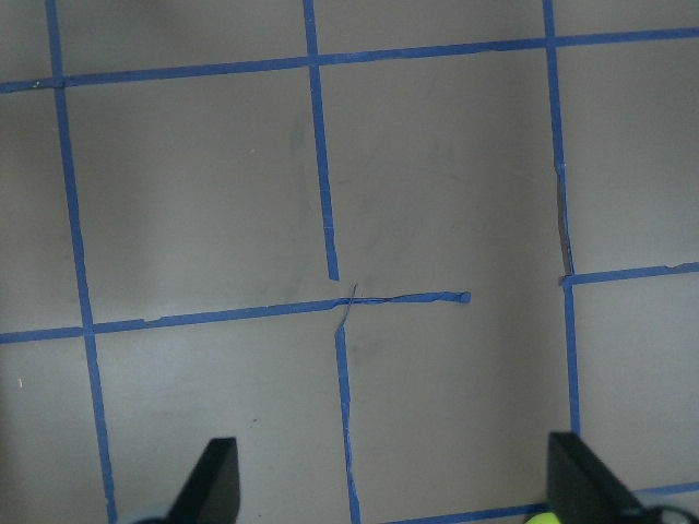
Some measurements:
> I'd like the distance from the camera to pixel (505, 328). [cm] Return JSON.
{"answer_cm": 51.3}
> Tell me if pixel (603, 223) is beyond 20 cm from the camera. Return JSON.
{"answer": true}
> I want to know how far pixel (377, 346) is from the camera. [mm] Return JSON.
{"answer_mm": 507}
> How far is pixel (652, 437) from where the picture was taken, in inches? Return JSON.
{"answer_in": 20.7}
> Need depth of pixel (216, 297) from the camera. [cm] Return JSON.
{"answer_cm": 49.6}
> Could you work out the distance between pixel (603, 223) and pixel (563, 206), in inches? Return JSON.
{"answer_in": 1.8}
